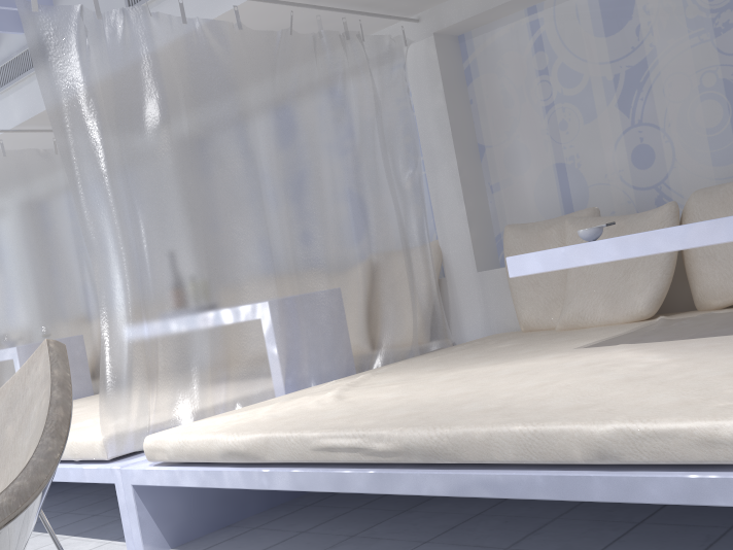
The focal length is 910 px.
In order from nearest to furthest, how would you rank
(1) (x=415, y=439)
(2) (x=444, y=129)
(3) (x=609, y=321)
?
(1) (x=415, y=439)
(3) (x=609, y=321)
(2) (x=444, y=129)

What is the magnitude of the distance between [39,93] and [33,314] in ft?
4.04

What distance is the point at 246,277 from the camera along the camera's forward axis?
3.50 metres

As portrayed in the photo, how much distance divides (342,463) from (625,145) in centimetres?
232

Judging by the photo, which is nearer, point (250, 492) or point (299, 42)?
point (250, 492)

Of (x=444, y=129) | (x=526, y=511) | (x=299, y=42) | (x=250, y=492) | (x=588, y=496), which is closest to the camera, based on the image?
(x=588, y=496)

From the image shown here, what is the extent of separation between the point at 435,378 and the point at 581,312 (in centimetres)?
102

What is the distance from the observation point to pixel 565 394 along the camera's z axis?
2154 millimetres

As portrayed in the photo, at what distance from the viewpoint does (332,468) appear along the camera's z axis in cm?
234

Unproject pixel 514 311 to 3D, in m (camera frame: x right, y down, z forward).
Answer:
(0.70, 0.17, 4.31)

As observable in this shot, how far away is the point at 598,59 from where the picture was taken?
13.4 feet

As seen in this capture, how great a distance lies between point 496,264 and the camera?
4.56m

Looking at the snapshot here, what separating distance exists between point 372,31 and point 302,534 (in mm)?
2709

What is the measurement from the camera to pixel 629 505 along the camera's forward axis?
8.42 feet

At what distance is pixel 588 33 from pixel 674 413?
2747 mm

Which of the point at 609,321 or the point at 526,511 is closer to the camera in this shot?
the point at 526,511

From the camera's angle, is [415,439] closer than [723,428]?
No

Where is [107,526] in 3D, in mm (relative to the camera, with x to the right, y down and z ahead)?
(-1006, 978, 3555)

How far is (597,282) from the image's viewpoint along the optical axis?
3.74m

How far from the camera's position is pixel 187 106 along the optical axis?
344 cm

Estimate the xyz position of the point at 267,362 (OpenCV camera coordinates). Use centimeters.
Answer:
(-38, 33, 349)

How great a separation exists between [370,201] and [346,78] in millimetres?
543

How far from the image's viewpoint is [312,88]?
12.7ft
